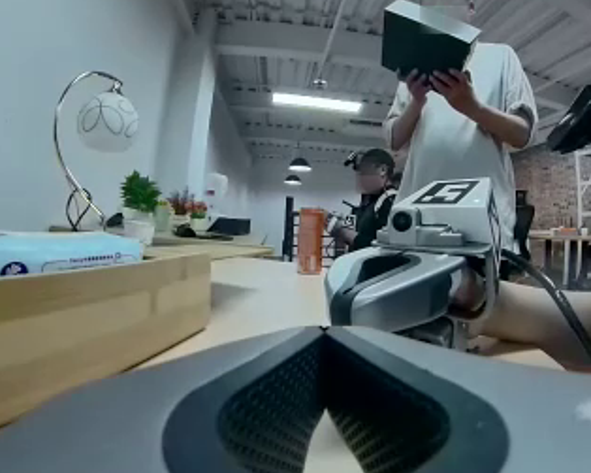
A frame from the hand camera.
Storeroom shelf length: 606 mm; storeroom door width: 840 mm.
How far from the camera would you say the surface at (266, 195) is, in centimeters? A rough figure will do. ~495 centimetres
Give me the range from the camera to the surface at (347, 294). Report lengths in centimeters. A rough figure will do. ~14 centimetres
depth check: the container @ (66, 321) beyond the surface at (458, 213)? no
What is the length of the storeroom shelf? 606 mm
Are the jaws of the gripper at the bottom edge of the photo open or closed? They look closed, with their tips meeting.
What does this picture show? A gripper's-eye view of a pale tabletop in a bright indoor workspace, with a second gripper-like device, a wooden box, an orange cylinder, plants, a curved lamp and two people, one of them holding up a dark box.
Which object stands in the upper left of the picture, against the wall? It's a lamp with a curved metal stem and a round white shade.
